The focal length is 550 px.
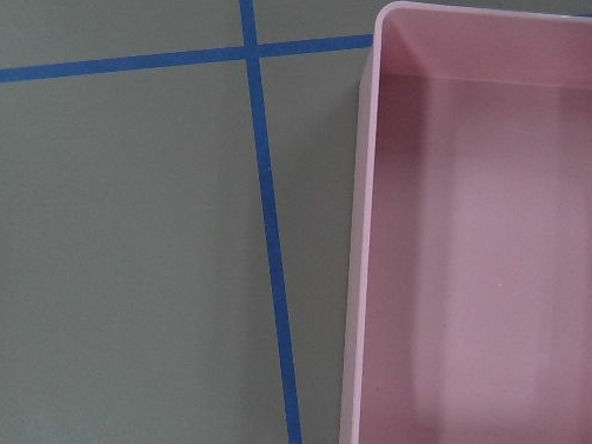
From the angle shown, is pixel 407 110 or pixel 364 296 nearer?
pixel 364 296

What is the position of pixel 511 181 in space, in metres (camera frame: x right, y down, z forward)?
(0.164, -0.030, 0.420)

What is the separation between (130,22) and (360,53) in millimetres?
175

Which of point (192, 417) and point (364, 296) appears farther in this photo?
point (192, 417)

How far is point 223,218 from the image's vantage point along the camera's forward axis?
1.349ft

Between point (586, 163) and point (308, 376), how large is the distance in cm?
26.7

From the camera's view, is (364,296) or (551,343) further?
(551,343)

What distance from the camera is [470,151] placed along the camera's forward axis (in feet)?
1.375

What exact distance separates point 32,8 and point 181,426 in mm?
332

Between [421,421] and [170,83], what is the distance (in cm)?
31.7

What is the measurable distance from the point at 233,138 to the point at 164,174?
59 mm

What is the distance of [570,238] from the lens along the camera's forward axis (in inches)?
16.57

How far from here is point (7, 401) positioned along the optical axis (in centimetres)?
39.9

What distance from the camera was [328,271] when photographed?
41.4cm

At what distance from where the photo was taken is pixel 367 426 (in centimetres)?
41.0

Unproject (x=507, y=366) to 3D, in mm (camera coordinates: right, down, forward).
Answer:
(161, 110, 416)

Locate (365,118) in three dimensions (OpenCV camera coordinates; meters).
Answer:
(0.044, -0.066, 0.349)

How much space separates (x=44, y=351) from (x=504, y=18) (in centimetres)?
38.3

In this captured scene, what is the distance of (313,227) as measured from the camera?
0.414 metres

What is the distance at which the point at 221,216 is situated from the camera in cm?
41.1

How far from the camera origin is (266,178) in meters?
0.414
